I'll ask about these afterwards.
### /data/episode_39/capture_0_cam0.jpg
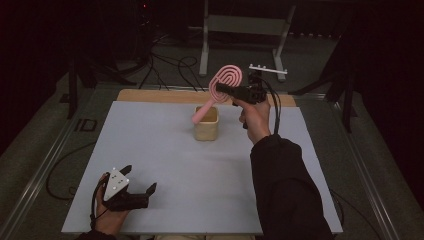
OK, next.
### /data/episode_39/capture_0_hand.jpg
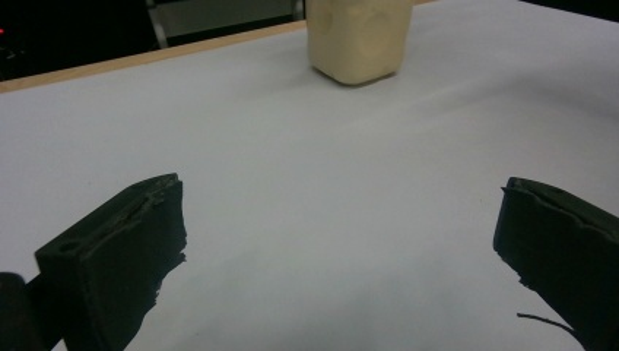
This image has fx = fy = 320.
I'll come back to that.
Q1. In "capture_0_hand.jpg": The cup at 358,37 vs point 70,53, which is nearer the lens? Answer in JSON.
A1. {"result": "cup at 358,37"}

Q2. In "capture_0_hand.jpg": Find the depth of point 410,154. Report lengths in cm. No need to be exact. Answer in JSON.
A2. {"result_cm": 24}

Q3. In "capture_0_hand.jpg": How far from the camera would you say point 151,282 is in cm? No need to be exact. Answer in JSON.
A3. {"result_cm": 7}

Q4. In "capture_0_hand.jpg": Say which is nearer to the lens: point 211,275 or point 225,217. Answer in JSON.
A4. {"result": "point 211,275"}

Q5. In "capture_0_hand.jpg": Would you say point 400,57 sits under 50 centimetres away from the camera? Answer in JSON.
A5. {"result": true}

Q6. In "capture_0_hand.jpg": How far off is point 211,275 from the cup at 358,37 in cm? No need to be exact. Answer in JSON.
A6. {"result_cm": 23}

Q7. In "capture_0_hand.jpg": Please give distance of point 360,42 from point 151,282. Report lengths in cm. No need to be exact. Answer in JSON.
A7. {"result_cm": 27}

